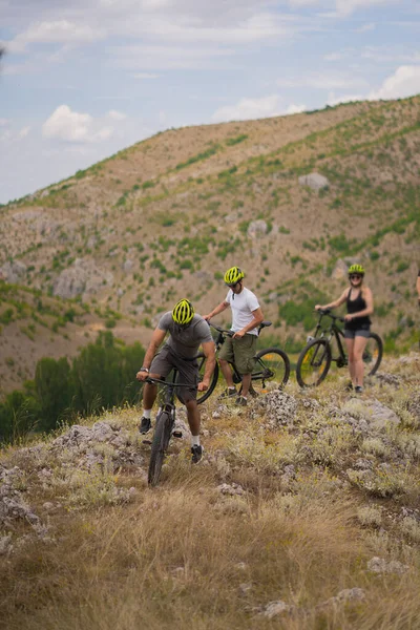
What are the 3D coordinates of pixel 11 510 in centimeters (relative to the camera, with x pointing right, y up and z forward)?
(-177, -174, 572)

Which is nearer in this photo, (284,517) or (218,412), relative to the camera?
(284,517)

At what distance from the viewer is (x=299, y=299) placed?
7425 centimetres

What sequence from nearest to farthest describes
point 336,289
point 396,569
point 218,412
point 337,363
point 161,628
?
point 161,628 → point 396,569 → point 218,412 → point 337,363 → point 336,289

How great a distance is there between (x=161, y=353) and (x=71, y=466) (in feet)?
4.92

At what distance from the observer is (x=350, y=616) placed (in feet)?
13.7

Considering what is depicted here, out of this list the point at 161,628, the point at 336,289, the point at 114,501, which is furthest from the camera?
the point at 336,289

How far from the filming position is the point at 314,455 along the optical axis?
24.4 feet

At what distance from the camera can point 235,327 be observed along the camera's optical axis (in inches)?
349

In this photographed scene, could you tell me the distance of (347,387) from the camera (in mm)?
10648

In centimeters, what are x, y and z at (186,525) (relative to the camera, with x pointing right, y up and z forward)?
(-20, -176, 538)

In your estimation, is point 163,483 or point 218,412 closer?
point 163,483

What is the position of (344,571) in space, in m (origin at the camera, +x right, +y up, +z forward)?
(0.98, -1.87, 4.70)

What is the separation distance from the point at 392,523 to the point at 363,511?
1.10ft

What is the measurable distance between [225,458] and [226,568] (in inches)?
94.2

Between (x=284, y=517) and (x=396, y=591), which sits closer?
(x=396, y=591)

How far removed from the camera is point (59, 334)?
7162cm

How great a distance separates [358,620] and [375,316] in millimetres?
59230

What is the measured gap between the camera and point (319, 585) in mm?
4625

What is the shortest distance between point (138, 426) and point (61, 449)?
3.42 ft

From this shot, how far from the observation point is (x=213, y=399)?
9.27 meters

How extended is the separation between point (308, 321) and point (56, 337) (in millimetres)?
27467

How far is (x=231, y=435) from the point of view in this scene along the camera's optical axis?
7.99m
